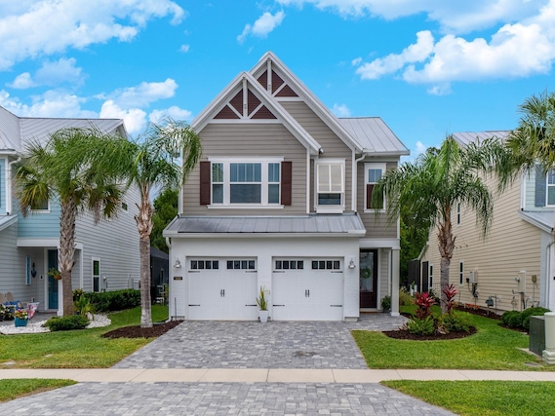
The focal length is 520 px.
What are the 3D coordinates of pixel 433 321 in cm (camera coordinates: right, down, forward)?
(432, 315, 1423)

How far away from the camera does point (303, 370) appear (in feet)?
34.1

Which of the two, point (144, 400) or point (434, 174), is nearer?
point (144, 400)

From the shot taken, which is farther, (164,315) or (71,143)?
(164,315)

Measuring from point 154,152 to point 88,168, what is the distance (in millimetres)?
2153

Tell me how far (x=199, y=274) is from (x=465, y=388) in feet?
35.2

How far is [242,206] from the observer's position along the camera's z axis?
18435 mm

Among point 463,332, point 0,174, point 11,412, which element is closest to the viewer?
point 11,412

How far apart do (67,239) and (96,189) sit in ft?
5.91

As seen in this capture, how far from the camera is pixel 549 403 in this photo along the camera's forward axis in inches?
310

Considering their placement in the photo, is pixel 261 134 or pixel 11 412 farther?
pixel 261 134

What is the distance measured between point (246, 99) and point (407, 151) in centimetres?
619

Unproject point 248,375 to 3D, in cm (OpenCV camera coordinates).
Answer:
(-56, 324, 1000)

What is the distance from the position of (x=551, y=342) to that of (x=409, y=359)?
3.10 meters

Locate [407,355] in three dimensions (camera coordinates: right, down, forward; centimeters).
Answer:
(291, 330, 1155)

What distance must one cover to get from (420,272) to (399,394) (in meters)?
23.8

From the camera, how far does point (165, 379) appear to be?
32.1 ft

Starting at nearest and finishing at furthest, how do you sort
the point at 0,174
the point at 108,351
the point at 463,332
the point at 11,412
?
1. the point at 11,412
2. the point at 108,351
3. the point at 463,332
4. the point at 0,174

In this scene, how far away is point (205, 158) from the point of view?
18414 mm

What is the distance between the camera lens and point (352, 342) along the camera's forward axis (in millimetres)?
13464

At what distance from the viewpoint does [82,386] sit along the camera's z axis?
9.31m

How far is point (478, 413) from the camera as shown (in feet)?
24.6

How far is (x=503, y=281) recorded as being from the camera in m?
20.2
